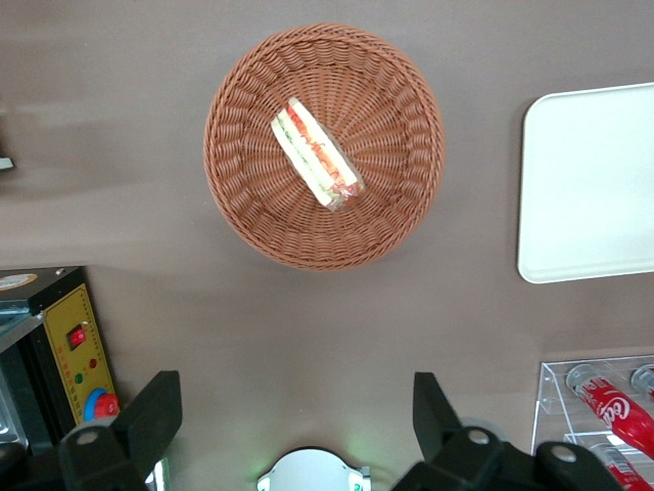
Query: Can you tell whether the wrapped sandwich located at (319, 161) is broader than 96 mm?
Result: No
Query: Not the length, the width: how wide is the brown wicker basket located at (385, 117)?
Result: 289 mm
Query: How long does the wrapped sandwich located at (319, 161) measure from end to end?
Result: 151 mm
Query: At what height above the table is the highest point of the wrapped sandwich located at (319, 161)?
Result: 132 mm
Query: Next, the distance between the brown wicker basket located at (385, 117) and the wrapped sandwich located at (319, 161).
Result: 129 mm
